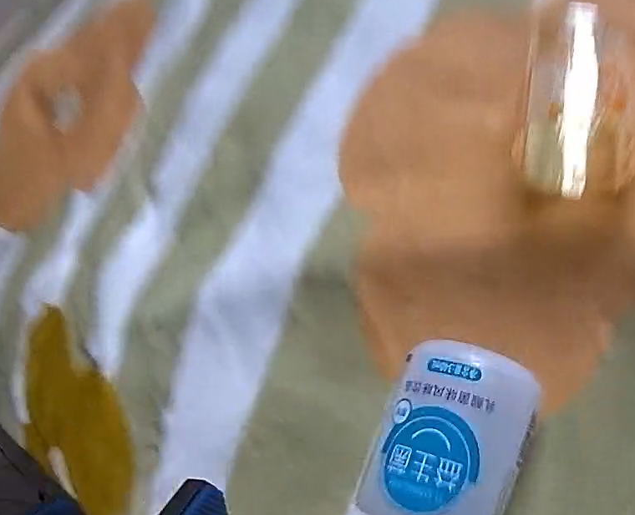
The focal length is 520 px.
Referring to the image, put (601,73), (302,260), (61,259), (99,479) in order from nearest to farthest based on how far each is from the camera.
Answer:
(601,73)
(302,260)
(99,479)
(61,259)

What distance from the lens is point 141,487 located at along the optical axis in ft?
1.09

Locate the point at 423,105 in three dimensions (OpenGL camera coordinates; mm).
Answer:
(60, 94, -302)

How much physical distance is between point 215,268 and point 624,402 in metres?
0.27

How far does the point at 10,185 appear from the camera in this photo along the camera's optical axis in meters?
0.57

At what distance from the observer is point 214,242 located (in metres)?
0.36

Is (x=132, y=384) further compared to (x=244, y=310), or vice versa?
(x=132, y=384)

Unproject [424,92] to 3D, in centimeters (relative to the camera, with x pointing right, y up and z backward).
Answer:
(6.1, 10.4, -30.6)

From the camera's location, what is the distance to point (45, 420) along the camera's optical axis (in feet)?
1.42

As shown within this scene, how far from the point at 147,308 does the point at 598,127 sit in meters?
0.32

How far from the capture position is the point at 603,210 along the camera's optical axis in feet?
0.73

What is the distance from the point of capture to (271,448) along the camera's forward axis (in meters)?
0.28

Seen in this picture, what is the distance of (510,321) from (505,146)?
3.88 inches

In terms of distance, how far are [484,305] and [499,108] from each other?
118mm

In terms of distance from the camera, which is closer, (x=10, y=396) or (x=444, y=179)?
(x=444, y=179)

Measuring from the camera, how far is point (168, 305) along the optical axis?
366 millimetres

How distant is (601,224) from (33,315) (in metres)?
0.52

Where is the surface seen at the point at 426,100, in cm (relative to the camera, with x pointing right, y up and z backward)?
(6.2, 9.8, -30.2)

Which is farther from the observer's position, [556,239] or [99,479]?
[99,479]

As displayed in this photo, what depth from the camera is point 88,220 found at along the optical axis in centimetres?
48.1

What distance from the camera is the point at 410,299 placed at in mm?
262

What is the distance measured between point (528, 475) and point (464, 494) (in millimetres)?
61

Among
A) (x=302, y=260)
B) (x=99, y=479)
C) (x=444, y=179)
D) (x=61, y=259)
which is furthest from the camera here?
(x=61, y=259)
